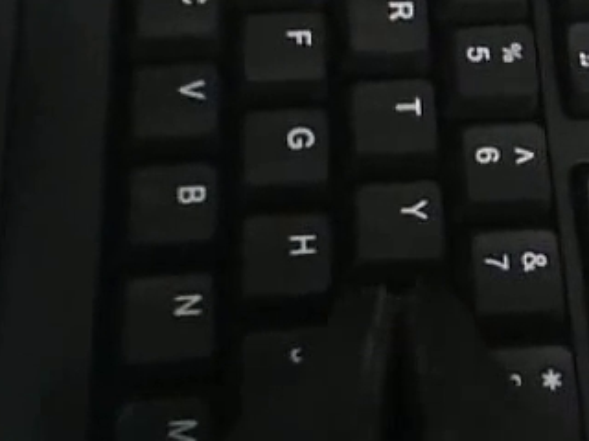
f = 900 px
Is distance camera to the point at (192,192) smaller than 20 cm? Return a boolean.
True
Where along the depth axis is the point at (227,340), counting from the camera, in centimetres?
15.0 cm
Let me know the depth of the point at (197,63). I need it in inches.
6.4 in
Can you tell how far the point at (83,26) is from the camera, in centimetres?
16.6 cm
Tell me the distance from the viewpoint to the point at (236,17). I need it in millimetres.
165 mm
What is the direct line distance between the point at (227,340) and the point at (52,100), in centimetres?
5.3 cm
